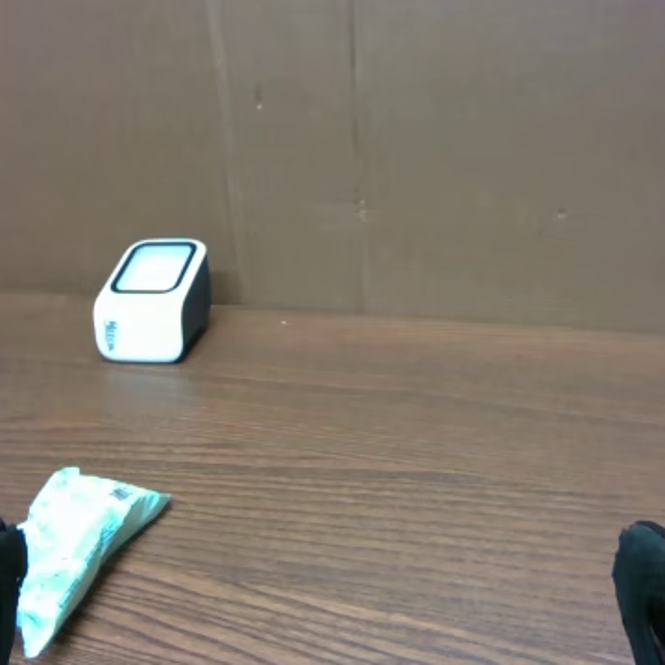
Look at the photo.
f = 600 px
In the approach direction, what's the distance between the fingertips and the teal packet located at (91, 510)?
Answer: Still 19.9 cm.
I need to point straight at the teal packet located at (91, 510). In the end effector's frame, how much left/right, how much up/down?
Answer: Go 14.0 cm left and 16.9 cm down.
